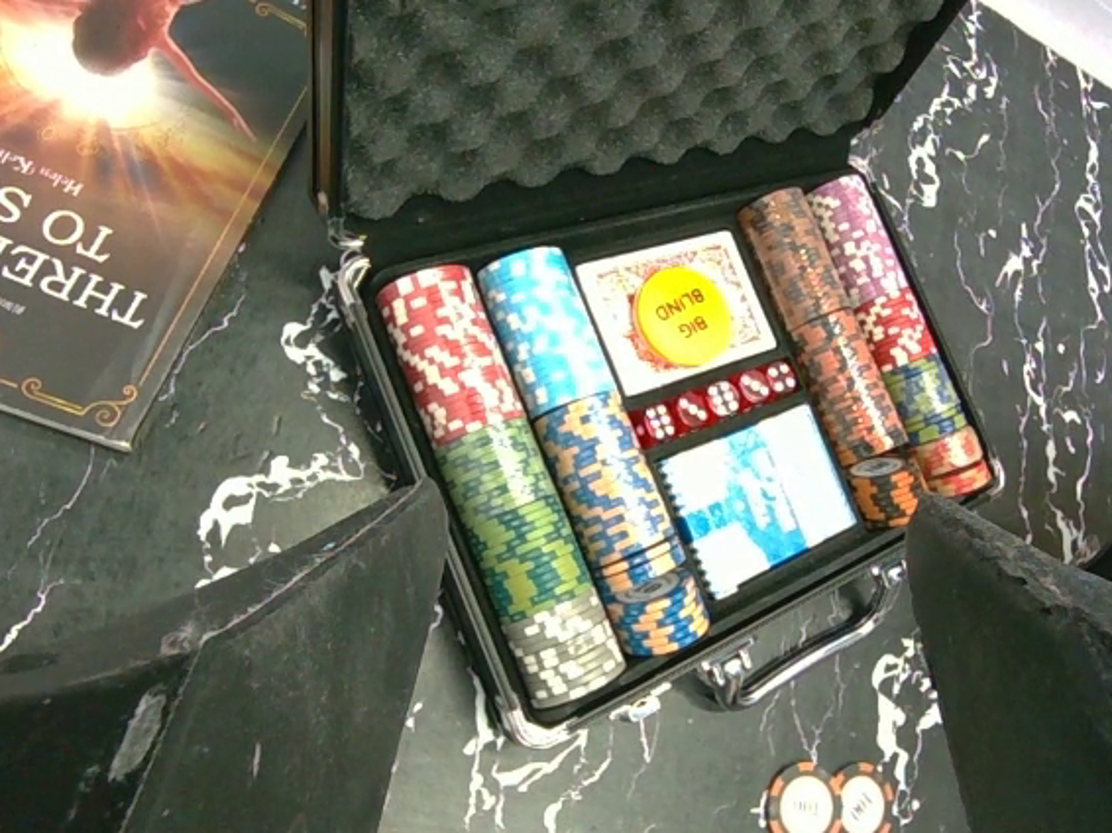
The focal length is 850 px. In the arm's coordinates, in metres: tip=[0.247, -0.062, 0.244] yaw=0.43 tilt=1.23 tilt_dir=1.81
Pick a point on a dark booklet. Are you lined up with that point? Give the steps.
Dark booklet: at (87, 55)
Going straight down, the gripper lands at: (418, 604)
Gap right in the picture ≈ -0.149 m
Gap up in the picture ≈ 0.205 m
Picture right, in the arm's axes = (cos(yaw), sin(yaw)) = (cos(0.43), sin(0.43)) = (0.909, 0.417)
Picture up, in the arm's axes = (-sin(yaw), cos(yaw)) = (-0.417, 0.909)
Move = gap right × picture right + gap up × picture up = -0.149 × (0.909, 0.417) + 0.205 × (-0.417, 0.909) = (-0.221, 0.124) m
Goal = tip + move = (0.247, -0.062) + (-0.221, 0.124) = (0.026, 0.062) m
Distance to move = √((-0.221)² + 0.124²) = 0.253 m
Lined up (within 0.02 m)? 0.253 ≥ 0.02, so no
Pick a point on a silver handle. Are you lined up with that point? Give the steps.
Silver handle: at (741, 684)
Going straight down, the gripper lands at: (418, 604)
Gap right in the picture ≈ 0.144 m
Gap up in the picture ≈ -0.032 m
Picture right, in the arm's axes = (cos(yaw), sin(yaw)) = (cos(0.43), sin(0.43)) = (0.909, 0.417)
Picture up, in the arm's axes = (-sin(yaw), cos(yaw)) = (-0.417, 0.909)
Move = gap right × picture right + gap up × picture up = 0.144 × (0.909, 0.417) + (-0.032) × (-0.417, 0.909) = (0.144, 0.031) m
Goal = tip + move = (0.247, -0.062) + (0.144, 0.031) = (0.391, -0.031) m
Distance to move = √(0.144² + 0.031²) = 0.147 m
Lined up (within 0.02 m)? 0.147 ≥ 0.02, so no
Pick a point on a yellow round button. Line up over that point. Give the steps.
Yellow round button: at (682, 313)
Going straight down, the gripper lands at: (418, 604)
Gap right in the picture ≈ 0.103 m
Gap up in the picture ≈ 0.134 m
Picture right, in the arm's axes = (cos(yaw), sin(yaw)) = (cos(0.43), sin(0.43)) = (0.909, 0.417)
Picture up, in the arm's axes = (-sin(yaw), cos(yaw)) = (-0.417, 0.909)
Move = gap right × picture right + gap up × picture up = 0.103 × (0.909, 0.417) + 0.134 × (-0.417, 0.909) = (0.038, 0.165) m
Goal = tip + move = (0.247, -0.062) + (0.038, 0.165) = (0.285, 0.103) m
Distance to move = √(0.038² + 0.165²) = 0.169 m
Lined up to begin with (within 0.02 m)? 0.169 ≥ 0.02, so no
